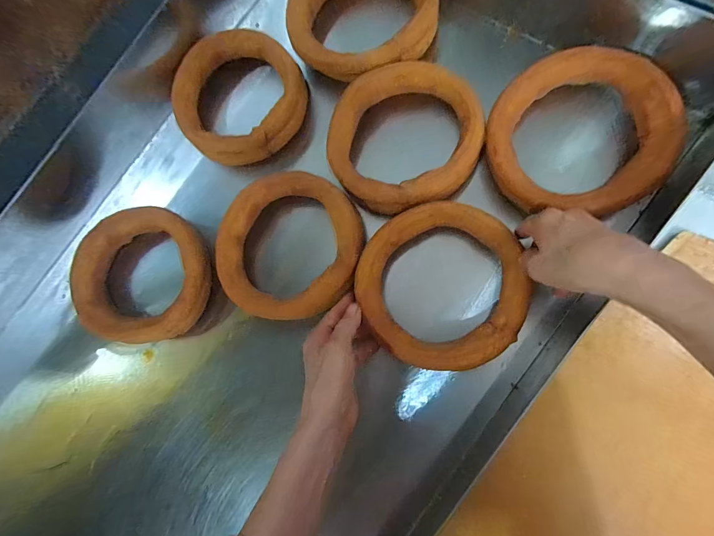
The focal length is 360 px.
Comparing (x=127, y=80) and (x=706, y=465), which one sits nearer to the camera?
(x=706, y=465)

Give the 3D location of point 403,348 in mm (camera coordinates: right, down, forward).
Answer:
(49, 85, 380)

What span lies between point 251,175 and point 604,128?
46.4 centimetres

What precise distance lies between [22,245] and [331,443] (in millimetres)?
540

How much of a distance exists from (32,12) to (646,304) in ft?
2.216

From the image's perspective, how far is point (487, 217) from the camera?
1.279 ft

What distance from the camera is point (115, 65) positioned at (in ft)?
1.634

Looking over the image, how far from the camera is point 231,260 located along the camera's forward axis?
44.6 cm

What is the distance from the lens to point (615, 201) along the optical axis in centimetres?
36.9

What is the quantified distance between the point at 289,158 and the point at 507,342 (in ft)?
1.277

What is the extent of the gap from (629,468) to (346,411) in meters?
0.369

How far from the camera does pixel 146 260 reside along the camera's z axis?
58.2cm

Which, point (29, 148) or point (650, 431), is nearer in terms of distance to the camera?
point (650, 431)

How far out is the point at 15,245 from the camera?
0.517 meters

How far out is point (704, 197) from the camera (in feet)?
1.616

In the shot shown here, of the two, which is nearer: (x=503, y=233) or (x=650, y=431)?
(x=503, y=233)

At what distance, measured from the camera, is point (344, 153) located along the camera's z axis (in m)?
0.442

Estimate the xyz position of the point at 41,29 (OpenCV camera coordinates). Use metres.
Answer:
(-0.374, -0.283, 0.430)

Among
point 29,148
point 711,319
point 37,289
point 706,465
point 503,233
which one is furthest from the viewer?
point 37,289

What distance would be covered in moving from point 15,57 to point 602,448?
83.2 cm

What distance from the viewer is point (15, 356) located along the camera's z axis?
0.691 metres

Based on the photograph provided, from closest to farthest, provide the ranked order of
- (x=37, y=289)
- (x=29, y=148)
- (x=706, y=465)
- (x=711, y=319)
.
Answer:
(x=711, y=319)
(x=706, y=465)
(x=29, y=148)
(x=37, y=289)

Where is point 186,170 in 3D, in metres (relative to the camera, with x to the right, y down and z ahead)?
(-0.258, -0.148, 0.550)
